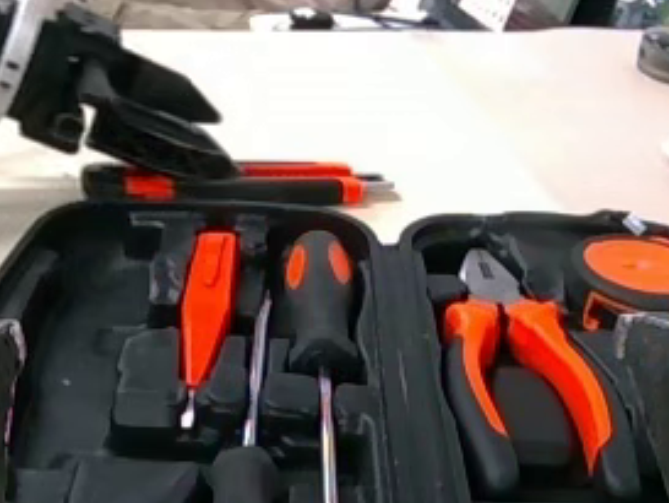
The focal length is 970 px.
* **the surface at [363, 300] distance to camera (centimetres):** 37.0
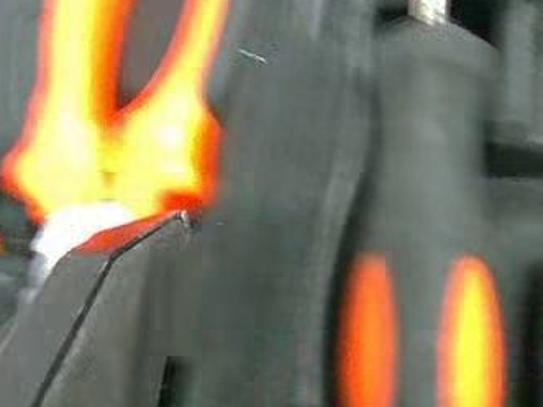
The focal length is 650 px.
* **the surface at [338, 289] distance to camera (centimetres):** 10.9
